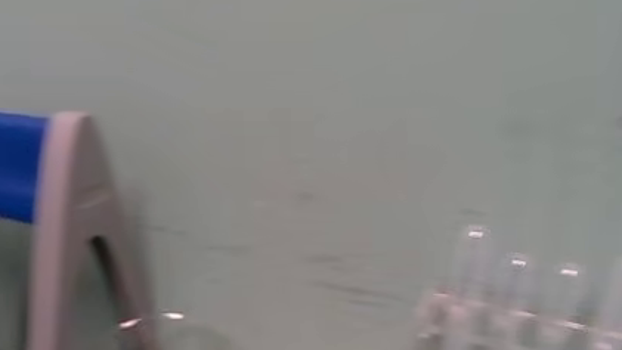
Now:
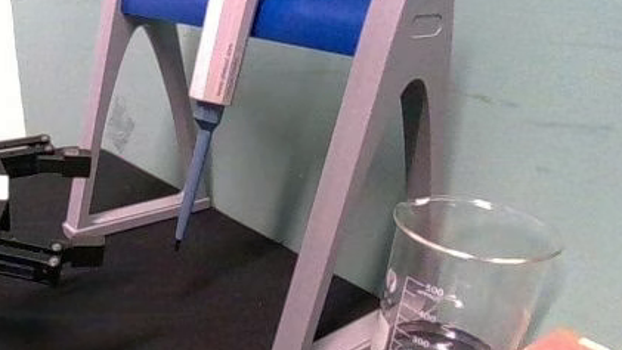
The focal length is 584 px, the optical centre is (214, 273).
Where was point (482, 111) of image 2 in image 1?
[164, 239]
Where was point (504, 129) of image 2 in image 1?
[183, 252]
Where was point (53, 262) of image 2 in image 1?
out of view
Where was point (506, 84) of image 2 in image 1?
[175, 218]
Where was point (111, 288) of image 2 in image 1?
out of view
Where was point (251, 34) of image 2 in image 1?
out of view
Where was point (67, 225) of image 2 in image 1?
out of view
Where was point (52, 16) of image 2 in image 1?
out of view
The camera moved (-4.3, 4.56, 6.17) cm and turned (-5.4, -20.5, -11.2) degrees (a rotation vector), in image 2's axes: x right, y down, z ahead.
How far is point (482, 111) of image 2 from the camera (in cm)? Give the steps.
Same point in image 1: (164, 239)
Lens distortion: small
Corrected for the turn = (164, 239) rotated by (5.4, 20.5, 11.2) degrees = (390, 192)
Disparity in x = 390 - 482 = -92 px
Pixels from centre = 390 - 214 = 176 px
Depth = (focal length * move right - pixels from centre * move ahead) / disparity = (584 * (-4.3) - 176 * 6.17) / (-92) = (-2511.2 - 1085.92) / (-92) = -3597.12 / (-92) = 39.1 cm
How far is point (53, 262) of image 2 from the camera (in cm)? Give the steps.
Same point in image 1: out of view, so can't triangulate
Estimated depth ≈ 30.7 cm
